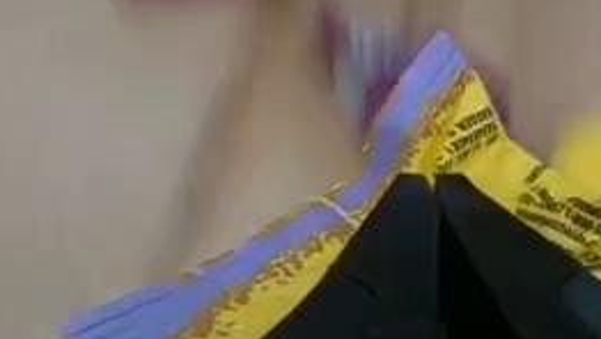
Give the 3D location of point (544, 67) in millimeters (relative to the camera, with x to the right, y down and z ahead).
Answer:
(93, -39, 274)

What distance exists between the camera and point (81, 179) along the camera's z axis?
194mm

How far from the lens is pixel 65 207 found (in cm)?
19.0

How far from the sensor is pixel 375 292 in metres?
0.071

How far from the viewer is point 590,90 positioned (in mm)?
277

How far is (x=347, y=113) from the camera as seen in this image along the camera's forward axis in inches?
9.11

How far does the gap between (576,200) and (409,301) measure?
6.12 inches

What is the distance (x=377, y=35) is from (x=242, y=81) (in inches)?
1.81

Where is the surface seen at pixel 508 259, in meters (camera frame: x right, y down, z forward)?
(0.022, 0.009, 0.077)

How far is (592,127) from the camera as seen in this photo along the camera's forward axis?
224 mm

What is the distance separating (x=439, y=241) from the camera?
0.086 metres

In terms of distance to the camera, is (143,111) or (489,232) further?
(143,111)

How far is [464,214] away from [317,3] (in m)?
0.174

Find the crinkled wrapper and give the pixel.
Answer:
(533, 214)

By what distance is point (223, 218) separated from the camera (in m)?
0.201

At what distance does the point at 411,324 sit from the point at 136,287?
130 millimetres
